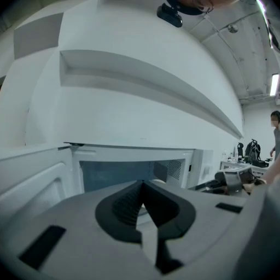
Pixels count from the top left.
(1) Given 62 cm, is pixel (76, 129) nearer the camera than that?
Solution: Yes.
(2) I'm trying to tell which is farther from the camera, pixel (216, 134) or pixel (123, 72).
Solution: pixel (216, 134)
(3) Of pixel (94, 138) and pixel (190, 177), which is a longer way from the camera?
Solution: pixel (94, 138)
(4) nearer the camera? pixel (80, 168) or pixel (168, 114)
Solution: pixel (80, 168)
